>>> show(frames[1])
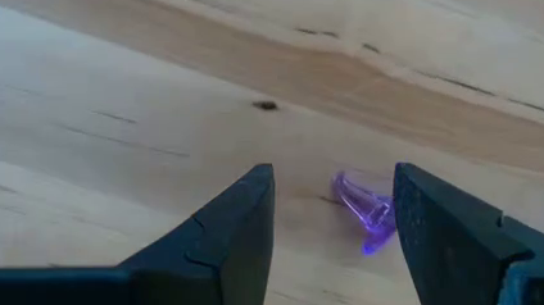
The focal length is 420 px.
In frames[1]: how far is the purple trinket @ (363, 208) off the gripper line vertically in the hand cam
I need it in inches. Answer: 0.8 down
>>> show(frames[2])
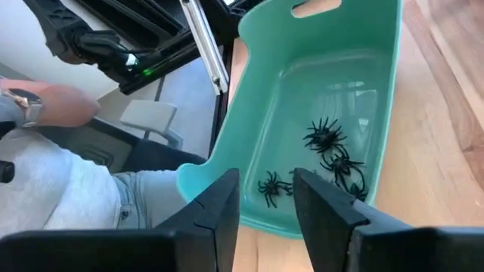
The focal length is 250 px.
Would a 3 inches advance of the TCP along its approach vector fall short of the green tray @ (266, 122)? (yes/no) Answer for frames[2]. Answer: yes
